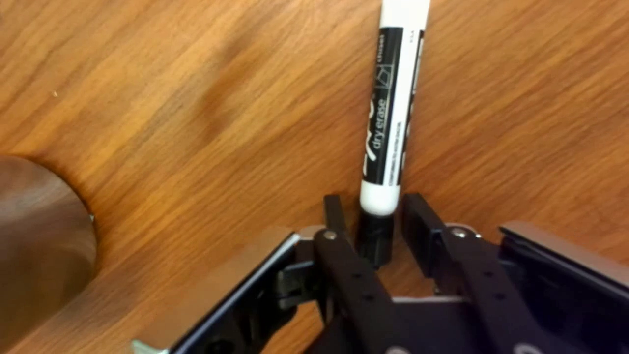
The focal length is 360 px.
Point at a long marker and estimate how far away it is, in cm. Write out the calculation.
Location: (391, 121)
Endpoints: (367, 130), (407, 135)
Apparent size = sqrt((407 - 367)^2 + (135 - 130)^2) = 40 px
Actual size ≈ 1.8 cm
Depth = focal length * actual size / apparent size = 360 * 1.8 / 40 = 16.2 cm
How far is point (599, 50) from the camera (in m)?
0.153
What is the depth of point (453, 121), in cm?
16.5
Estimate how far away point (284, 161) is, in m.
0.178
